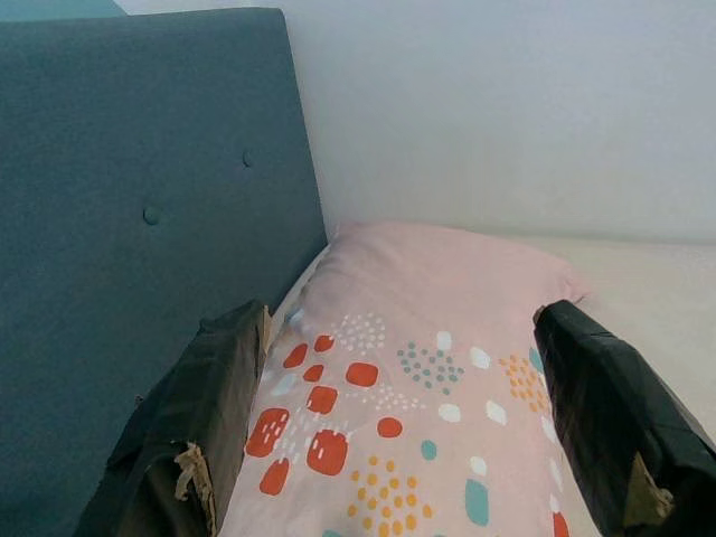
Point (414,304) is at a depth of 49.3 cm.
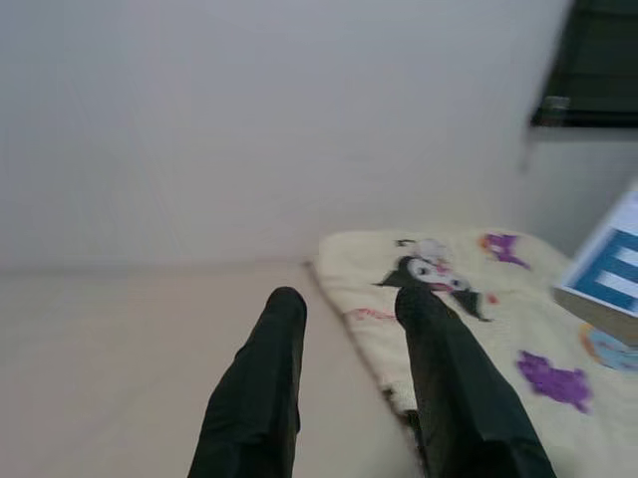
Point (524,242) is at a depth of 100.4 cm.
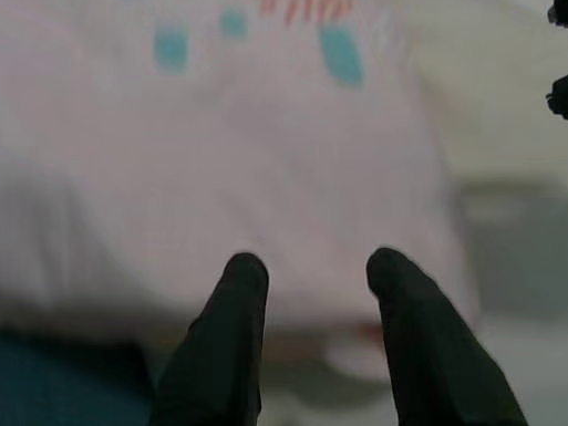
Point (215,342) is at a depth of 7.1 cm.
